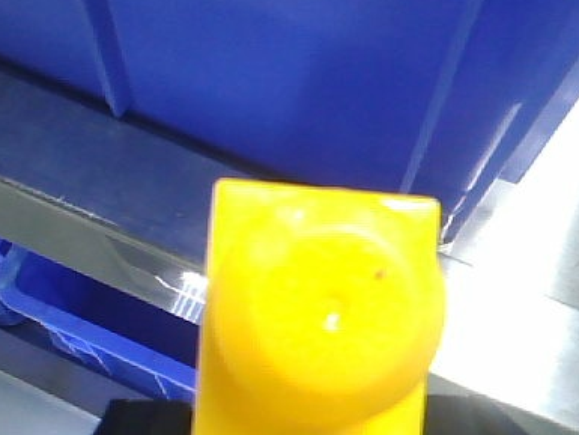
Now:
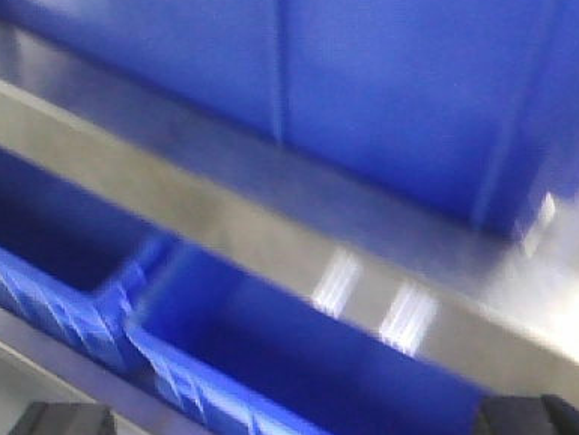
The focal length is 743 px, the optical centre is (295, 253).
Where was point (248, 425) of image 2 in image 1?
[155, 375]
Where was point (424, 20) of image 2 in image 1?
out of view
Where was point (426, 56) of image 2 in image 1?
[301, 7]
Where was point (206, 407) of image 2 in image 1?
[106, 360]
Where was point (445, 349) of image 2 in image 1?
hidden
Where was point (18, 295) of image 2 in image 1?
out of view
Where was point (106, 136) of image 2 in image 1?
out of view
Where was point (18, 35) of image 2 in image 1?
out of view
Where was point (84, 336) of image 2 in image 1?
out of view
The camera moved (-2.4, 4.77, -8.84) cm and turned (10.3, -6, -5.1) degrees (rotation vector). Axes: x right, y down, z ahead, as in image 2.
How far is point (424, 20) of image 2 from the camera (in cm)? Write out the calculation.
Same point in image 1: out of view, so can't triangulate
Estimated depth ~ 26.7 cm
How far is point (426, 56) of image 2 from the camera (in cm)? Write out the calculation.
Same point in image 1: (301, 7)
Lens distortion: small
Without the rotation = (301, 7) rotated by (-10.3, 6, 5.1) degrees = (393, 152)
Disparity in y = 152 - 56 = 96 px
Pixels from centre = 152 - 253 = -101 px
Depth = (focal length * move down - pixels from centre * move ahead) / disparity = (743 * 4.77 - (-101) * (-8.84)) / 96 = (3544.11 - 892.84) / 96 = 2651.27 / 96 = 27.6 cm
